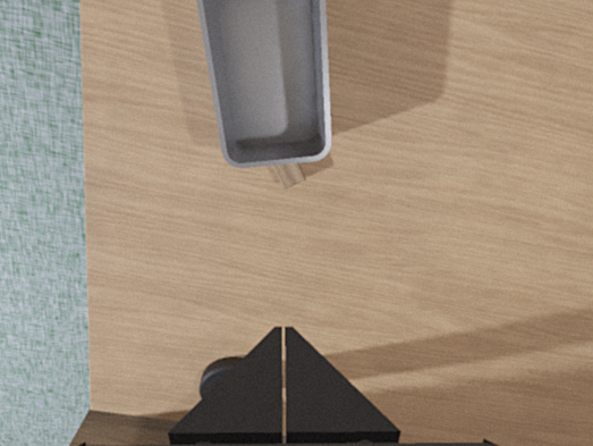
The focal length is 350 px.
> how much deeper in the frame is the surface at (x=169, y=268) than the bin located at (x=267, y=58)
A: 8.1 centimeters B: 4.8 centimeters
A
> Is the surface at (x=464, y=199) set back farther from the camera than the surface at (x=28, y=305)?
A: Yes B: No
B
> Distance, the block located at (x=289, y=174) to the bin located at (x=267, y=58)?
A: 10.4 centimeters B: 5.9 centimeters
A
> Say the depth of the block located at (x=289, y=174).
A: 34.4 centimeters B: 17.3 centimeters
A
